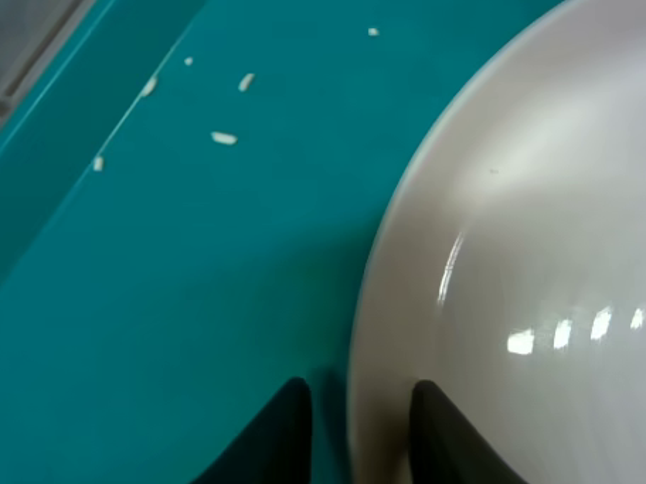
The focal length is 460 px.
The estimated depth of the spot at (329, 433) from the camera is 107 millimetres.
As far as I can tell, the spot at (337, 41) is 124 millimetres from the camera.
In camera coordinates, the spot at (262, 186) has a depth of 121 millimetres.
Comparing how far the spot at (441, 137) and the spot at (155, 387) are from the camera, the nearer is the spot at (441, 137).
Relative to the camera, the spot at (184, 321) sits at a depth of 119 millimetres.
The distance between the lens and the spot at (342, 436) is 106 millimetres.
Measured in 3D, the distance from the spot at (441, 137) to the spot at (155, 387) is 91 millimetres.
